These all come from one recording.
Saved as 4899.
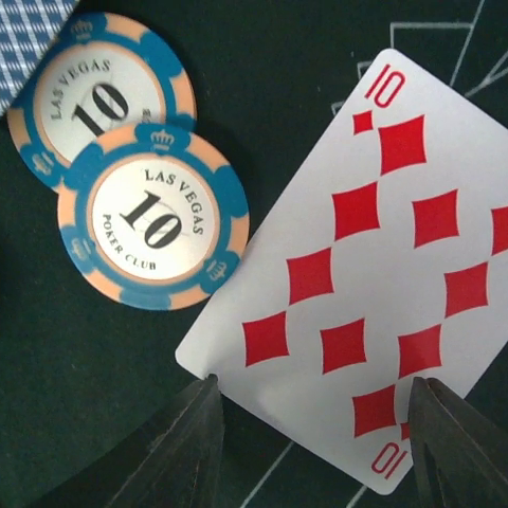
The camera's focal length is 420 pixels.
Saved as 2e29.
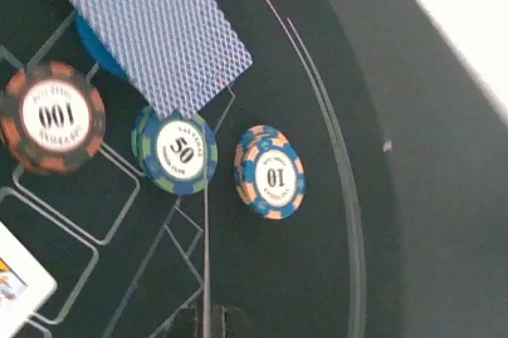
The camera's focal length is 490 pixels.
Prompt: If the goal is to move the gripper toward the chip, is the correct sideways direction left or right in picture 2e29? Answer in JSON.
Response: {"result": "left"}

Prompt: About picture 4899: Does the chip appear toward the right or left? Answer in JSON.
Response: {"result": "left"}

